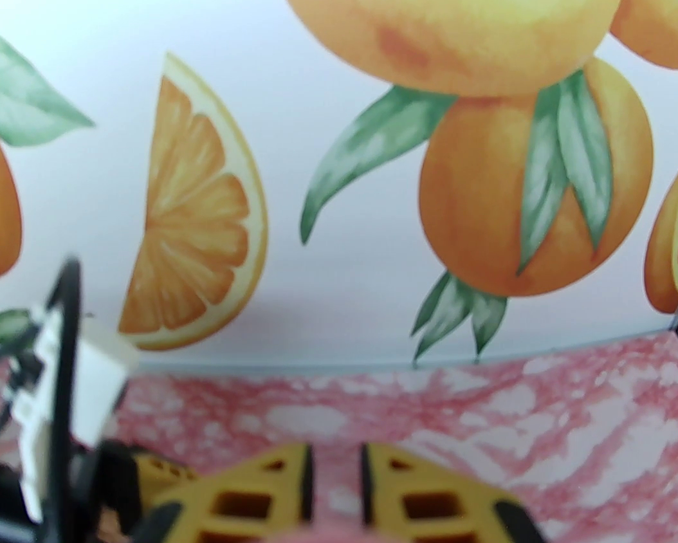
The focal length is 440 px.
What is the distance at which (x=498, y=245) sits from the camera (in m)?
0.413

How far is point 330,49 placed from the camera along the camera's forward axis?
0.997 feet

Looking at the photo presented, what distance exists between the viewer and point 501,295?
1.483 ft

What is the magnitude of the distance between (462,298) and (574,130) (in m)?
0.215

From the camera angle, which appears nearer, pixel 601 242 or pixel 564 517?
pixel 564 517

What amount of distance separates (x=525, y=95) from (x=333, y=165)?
0.182m

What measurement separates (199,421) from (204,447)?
0.117ft

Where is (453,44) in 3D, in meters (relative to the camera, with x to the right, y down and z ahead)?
(0.092, -0.180, 0.298)

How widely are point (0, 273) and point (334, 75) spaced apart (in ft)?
1.658

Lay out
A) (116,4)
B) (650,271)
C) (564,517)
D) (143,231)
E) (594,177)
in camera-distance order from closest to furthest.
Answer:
(116,4)
(564,517)
(594,177)
(143,231)
(650,271)

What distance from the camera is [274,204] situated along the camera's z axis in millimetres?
389

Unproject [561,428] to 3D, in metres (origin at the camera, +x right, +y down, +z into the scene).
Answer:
(0.241, 0.174, 0.394)

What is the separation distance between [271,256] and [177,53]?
21.5 centimetres

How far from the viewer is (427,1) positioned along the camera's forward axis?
10.93 inches

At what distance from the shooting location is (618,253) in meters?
0.419

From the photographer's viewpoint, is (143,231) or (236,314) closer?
(143,231)

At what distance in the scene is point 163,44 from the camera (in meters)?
0.296

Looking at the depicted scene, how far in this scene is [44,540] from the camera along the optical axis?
10.7 cm

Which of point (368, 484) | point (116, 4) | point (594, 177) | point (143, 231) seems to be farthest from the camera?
point (143, 231)

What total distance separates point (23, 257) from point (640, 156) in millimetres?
724

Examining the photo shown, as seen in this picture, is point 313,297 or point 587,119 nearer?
point 587,119

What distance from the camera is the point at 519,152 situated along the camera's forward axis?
0.353 meters

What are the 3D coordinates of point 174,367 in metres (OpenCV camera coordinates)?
(-0.210, 0.124, 0.510)
